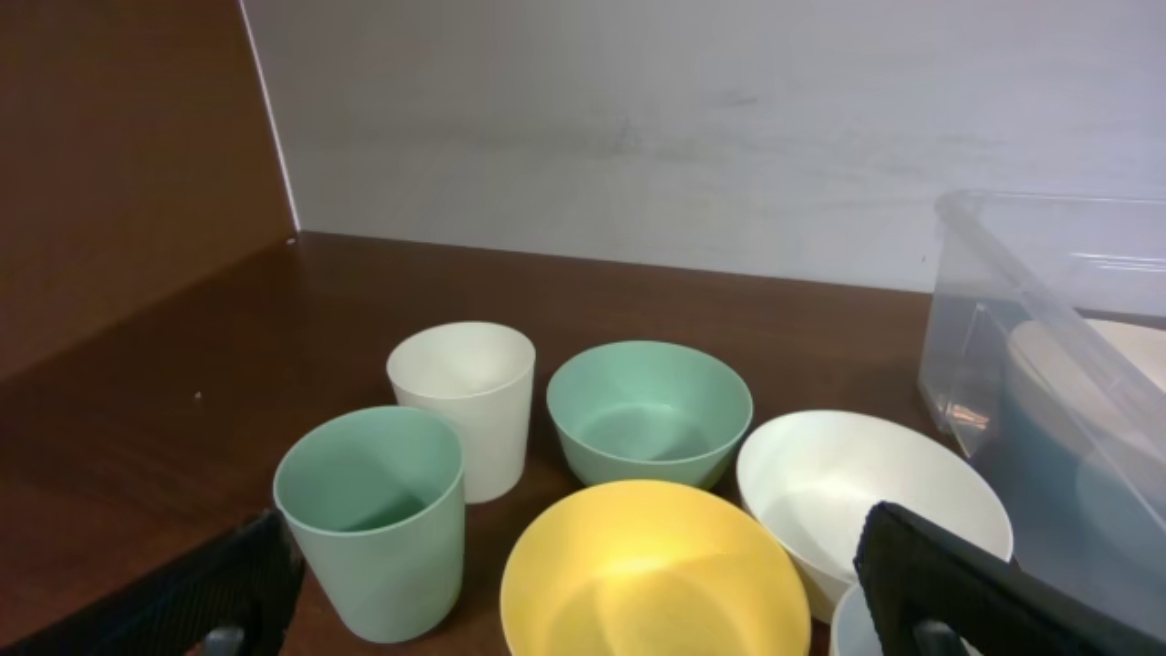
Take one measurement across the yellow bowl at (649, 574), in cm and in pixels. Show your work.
True size ≈ 11.9 cm
Edges: (505, 568), (793, 568)
Size in pixels = 793 - 505 = 288 px
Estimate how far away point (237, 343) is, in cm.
49.8
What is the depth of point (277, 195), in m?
0.702
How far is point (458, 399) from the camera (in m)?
0.286
